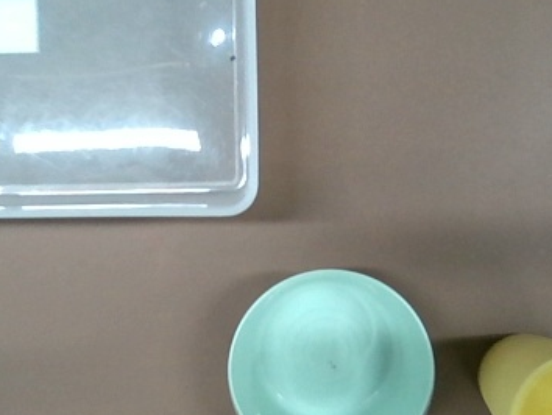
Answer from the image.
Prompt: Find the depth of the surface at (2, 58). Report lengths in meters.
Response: About 0.384 m

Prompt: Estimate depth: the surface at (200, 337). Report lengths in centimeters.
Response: About 38.9 cm

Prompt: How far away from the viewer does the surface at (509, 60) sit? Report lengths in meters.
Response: About 0.382 m

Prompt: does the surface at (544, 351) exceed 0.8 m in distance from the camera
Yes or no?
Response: No

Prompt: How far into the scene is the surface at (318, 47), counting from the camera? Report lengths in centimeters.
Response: About 38.2 cm

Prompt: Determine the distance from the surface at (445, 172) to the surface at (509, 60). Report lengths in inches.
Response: About 3.1 in

